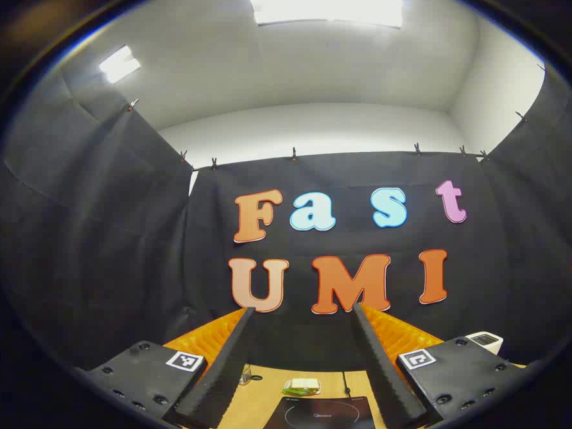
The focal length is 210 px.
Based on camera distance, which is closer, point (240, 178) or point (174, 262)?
point (174, 262)

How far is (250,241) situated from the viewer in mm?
974

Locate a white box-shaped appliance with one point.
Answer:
[485, 340]

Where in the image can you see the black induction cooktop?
[318,419]

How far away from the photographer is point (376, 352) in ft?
0.24

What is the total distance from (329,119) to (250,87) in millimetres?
1213

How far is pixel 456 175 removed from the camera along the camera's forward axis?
0.88 m

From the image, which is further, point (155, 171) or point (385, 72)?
point (385, 72)

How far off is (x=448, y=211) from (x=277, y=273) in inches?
36.18

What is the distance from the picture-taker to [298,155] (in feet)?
3.84

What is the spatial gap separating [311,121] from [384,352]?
275.9 cm

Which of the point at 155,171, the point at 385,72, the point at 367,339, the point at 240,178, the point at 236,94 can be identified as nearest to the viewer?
the point at 367,339

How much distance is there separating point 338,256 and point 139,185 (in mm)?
981

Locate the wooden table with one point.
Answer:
(260,404)

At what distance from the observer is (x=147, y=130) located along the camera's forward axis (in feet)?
2.77

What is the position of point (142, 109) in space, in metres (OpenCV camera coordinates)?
(-2.430, -1.965, 2.370)

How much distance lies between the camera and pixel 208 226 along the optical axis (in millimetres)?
1055

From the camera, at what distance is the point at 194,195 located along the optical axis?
1.16 metres

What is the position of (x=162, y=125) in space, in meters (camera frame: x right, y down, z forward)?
(-2.222, -1.767, 2.841)

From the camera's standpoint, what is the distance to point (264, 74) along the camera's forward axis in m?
2.10
